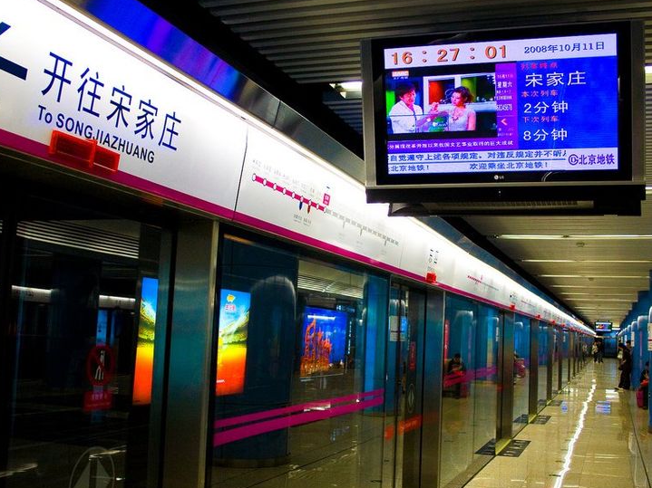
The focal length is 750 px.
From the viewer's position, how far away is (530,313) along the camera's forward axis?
16.6 metres

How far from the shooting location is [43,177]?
264 centimetres

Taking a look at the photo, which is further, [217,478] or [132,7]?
[217,478]

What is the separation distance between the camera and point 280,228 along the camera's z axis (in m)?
4.11

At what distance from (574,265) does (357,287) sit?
9.80m

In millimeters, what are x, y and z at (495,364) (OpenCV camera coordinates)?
(2828, 2011, 12530)

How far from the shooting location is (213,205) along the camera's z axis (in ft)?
11.3

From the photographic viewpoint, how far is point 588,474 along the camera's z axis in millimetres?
9545

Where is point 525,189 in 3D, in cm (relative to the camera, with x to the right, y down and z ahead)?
(87, -24, 325)

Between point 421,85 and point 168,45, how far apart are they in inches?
43.5

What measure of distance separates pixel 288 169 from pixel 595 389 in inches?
1003

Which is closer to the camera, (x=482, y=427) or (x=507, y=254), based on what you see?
(x=482, y=427)

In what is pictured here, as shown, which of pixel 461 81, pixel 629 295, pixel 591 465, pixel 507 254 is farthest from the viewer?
pixel 629 295

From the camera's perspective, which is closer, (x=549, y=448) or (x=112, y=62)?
(x=112, y=62)

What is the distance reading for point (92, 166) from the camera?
2600 millimetres

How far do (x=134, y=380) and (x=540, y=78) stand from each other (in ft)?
7.15

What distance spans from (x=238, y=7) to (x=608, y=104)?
1.64 metres

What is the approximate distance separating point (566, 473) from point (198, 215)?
25.4ft

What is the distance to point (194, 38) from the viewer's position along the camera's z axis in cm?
325

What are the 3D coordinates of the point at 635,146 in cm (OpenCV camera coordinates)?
(128, -41, 310)

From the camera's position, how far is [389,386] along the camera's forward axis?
6447 millimetres

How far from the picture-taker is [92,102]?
2.56 meters

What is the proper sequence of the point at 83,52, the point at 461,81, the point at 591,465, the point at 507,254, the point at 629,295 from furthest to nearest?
the point at 629,295
the point at 507,254
the point at 591,465
the point at 461,81
the point at 83,52
